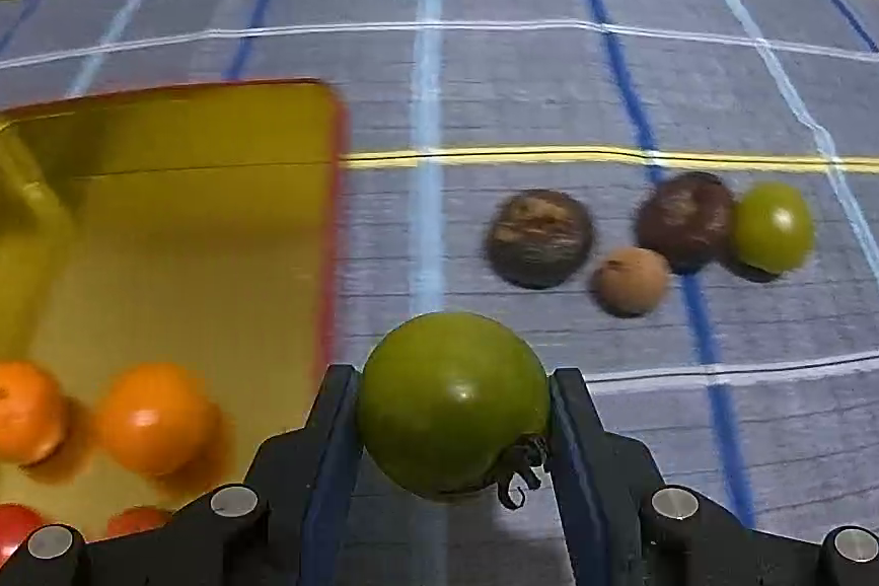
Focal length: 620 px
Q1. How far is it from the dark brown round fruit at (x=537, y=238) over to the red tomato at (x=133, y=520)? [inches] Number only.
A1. 6

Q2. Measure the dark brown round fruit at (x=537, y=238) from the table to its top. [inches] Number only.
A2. 1

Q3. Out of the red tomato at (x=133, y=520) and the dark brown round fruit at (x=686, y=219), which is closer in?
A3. red tomato

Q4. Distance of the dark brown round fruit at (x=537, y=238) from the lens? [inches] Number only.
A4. 9

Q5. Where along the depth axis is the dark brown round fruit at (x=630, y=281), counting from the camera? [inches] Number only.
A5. 8

